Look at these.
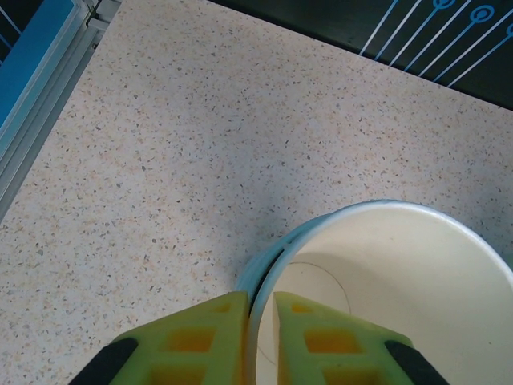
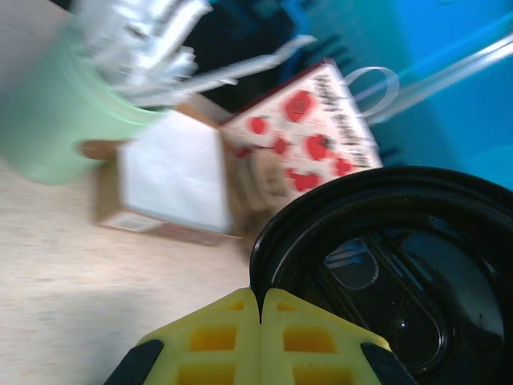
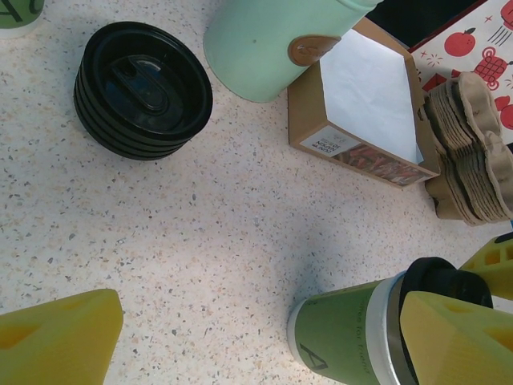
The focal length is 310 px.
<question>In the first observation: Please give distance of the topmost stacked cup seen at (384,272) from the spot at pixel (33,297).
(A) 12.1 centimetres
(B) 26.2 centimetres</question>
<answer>(B)</answer>
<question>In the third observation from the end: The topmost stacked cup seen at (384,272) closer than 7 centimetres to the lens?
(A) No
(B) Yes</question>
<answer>(A)</answer>
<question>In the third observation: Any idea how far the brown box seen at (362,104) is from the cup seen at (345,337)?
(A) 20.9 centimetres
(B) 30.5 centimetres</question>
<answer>(B)</answer>
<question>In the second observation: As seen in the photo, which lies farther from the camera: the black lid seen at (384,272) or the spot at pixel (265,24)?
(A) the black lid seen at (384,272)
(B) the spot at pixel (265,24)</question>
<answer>(B)</answer>
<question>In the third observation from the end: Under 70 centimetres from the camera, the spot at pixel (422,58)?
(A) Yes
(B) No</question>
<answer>(A)</answer>
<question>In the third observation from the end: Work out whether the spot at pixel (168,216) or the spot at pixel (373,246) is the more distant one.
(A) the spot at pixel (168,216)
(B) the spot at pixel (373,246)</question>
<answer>(A)</answer>
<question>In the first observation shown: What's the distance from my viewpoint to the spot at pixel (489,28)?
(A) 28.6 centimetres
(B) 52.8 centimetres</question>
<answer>(A)</answer>
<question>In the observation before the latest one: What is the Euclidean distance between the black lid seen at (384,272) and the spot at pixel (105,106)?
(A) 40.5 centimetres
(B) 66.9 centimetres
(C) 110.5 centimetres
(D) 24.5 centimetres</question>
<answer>(D)</answer>
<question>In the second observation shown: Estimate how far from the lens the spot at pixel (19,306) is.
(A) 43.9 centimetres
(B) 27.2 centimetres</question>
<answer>(B)</answer>
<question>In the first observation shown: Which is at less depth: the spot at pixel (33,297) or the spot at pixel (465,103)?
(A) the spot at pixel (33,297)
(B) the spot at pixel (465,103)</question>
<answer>(A)</answer>
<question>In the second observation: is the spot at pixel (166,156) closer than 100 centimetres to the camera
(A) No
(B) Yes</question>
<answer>(B)</answer>
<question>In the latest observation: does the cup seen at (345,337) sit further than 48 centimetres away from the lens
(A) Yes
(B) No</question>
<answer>(B)</answer>
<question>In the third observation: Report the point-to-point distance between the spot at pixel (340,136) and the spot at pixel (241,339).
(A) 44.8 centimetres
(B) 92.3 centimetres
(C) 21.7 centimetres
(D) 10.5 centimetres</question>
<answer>(C)</answer>
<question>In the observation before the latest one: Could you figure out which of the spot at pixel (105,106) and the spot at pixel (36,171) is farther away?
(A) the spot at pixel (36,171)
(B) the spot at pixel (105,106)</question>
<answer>(A)</answer>
